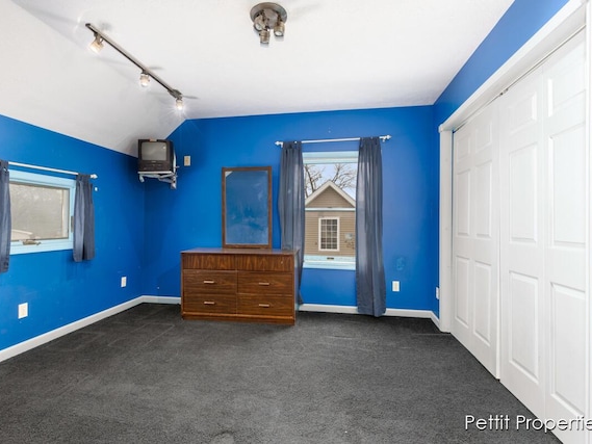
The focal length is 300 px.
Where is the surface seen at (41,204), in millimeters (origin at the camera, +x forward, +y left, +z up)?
(2866, 2481, 172)

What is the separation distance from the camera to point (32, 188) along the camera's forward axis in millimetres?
2776

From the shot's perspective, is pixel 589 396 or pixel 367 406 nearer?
pixel 589 396

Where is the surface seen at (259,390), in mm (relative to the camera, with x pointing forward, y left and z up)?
(2079, 253, -1154)

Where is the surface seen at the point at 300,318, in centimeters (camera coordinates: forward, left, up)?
(361, -4, -114)

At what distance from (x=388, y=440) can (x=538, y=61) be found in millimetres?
2277

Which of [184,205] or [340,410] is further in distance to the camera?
[184,205]

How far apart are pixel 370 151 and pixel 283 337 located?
7.76ft

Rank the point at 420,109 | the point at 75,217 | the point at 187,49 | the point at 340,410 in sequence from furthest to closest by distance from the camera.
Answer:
the point at 420,109, the point at 75,217, the point at 187,49, the point at 340,410

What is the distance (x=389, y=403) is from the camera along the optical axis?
1960 millimetres

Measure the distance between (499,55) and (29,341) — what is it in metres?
4.38

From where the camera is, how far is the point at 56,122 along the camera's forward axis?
2828mm

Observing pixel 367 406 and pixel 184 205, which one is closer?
pixel 367 406

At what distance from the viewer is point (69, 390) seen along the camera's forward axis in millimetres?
2009

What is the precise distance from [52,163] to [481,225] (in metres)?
3.97

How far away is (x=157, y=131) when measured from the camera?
3994 millimetres

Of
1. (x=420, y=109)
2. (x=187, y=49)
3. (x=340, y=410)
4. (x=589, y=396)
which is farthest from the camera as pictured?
(x=420, y=109)

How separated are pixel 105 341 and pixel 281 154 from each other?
2.82 m

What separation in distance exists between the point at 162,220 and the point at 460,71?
3.89 meters

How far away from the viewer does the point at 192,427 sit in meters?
1.68

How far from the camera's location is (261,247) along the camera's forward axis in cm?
392

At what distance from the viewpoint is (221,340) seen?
115 inches

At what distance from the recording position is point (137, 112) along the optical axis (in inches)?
137
